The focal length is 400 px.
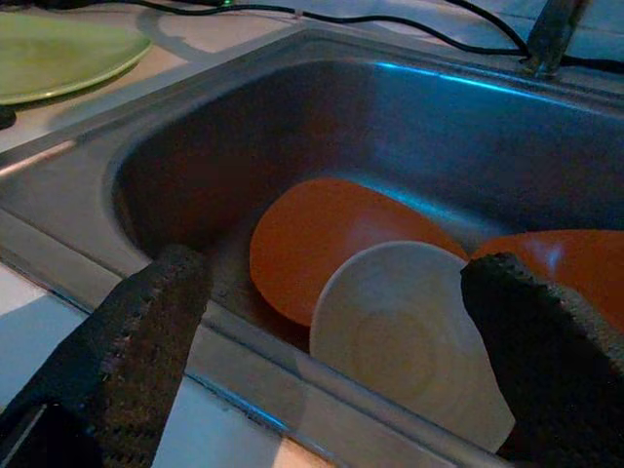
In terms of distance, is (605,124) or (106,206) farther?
(605,124)

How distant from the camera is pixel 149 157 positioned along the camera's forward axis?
0.266 m

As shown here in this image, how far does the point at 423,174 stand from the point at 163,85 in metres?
0.282

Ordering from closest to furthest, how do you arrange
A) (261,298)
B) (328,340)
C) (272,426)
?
1. (272,426)
2. (328,340)
3. (261,298)

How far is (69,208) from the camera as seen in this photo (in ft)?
0.660

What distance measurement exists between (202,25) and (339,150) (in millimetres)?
219

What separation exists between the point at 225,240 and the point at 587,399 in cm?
35.0

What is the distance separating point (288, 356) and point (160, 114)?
0.218 metres

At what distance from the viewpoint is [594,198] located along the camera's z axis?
36.6 centimetres

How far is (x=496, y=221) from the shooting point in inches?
16.68

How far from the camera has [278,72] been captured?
37.9cm

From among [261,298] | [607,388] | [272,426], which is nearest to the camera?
[607,388]

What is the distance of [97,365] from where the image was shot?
58 millimetres

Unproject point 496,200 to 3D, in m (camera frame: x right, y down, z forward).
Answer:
(0.203, -0.029, 0.415)

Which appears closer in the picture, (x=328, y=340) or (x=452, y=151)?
(x=328, y=340)

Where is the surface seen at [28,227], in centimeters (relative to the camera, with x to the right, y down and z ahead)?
(-13.3, 0.0, 18.7)

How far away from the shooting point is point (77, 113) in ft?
0.895

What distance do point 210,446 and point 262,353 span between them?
35 millimetres

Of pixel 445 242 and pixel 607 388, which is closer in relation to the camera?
pixel 607 388

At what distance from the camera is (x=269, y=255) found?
0.391 metres

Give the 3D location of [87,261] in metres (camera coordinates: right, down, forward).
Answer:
(-0.097, 0.015, 0.173)

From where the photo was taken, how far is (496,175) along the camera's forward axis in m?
0.403

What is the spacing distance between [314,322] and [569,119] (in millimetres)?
298
